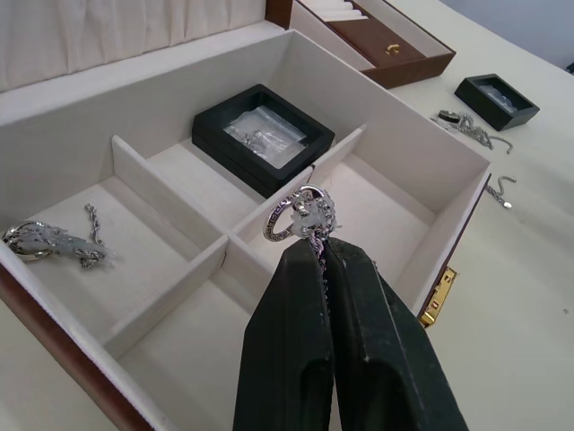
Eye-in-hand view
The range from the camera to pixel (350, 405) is 2.5 inches.
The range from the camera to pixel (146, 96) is 7.0 inches.
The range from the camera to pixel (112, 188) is 7.2 inches.
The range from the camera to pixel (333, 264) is 3.3 inches.
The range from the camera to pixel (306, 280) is 2.8 inches.
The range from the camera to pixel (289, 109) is 9.6 inches.
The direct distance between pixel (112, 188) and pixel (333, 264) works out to 5.7 inches.
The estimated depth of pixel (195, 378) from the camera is 5.7 inches.
